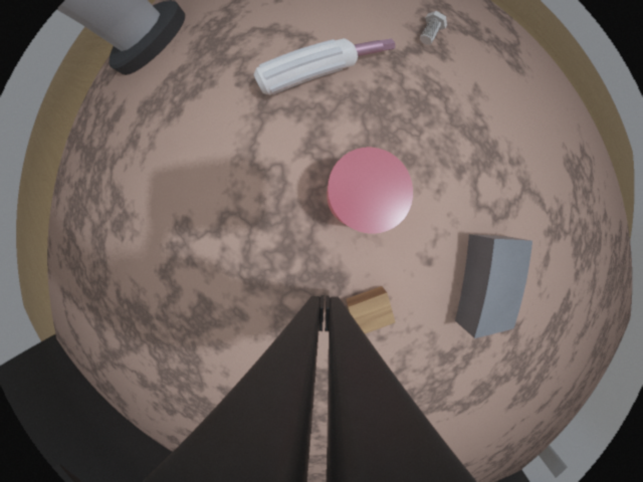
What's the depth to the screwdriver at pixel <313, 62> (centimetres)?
9.4
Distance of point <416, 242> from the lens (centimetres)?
12.4
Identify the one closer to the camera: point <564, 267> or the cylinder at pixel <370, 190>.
cylinder at pixel <370, 190>
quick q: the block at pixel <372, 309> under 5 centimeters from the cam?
Nope.
